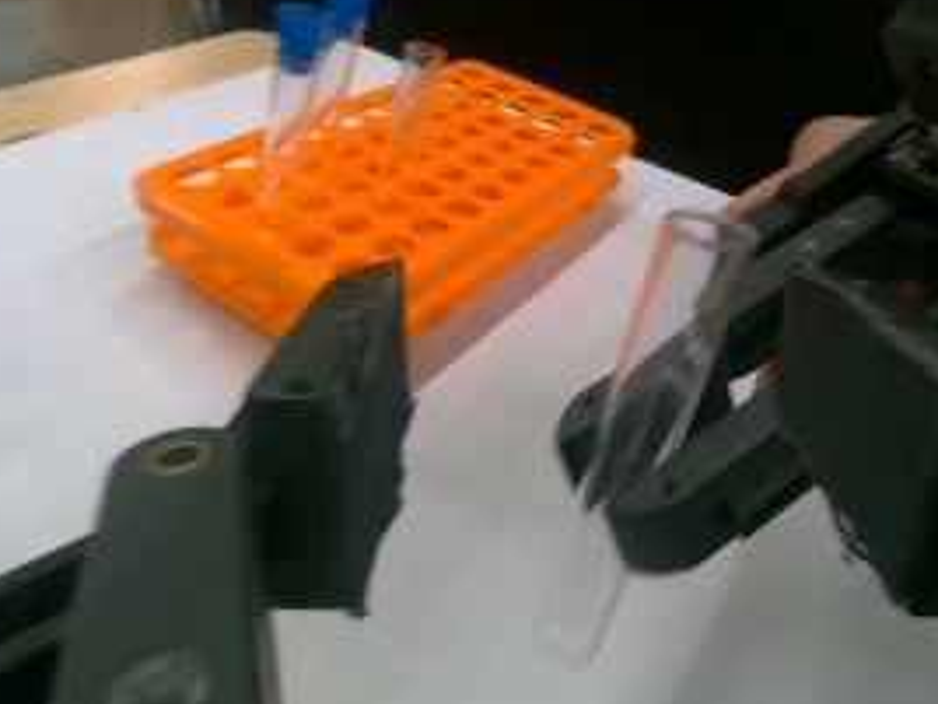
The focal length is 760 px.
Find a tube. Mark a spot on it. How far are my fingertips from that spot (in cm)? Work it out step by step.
Where the fingertips would meet: at (584, 321), depth ≈ 11.2 cm
Tube: at (705, 243), depth ≈ 11.7 cm
Ahead = object depth − fingertip depth = 11.7 − 11.2 = 0.5 cm
Right of the fingertips ≈ 1.9 cm
Down from the fingertips ≈ -1.2 cm
Straight-line distance = √(ahead² + right² + down²) = √(0.5² + 1.9² + (-1.2)²) = 2.3 cm
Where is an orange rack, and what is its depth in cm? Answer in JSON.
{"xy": [509, 173], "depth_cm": 36.8}
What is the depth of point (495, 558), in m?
0.252
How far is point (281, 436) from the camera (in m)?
0.073
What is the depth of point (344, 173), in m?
0.337
